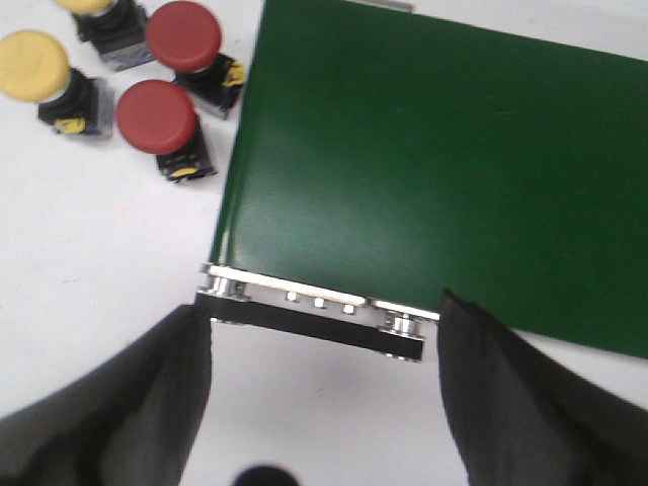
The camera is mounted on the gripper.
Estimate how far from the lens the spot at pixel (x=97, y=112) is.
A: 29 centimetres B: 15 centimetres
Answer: A
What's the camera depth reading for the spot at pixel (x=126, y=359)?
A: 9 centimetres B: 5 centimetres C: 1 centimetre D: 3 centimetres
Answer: A
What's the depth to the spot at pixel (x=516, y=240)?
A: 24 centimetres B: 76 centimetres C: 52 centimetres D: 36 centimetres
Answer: A
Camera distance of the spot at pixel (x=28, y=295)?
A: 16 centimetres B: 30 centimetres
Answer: B
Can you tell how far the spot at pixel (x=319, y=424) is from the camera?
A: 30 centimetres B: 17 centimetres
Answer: A
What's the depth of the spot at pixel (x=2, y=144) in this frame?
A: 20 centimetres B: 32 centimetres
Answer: B
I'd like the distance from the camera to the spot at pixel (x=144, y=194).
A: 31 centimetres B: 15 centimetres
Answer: A
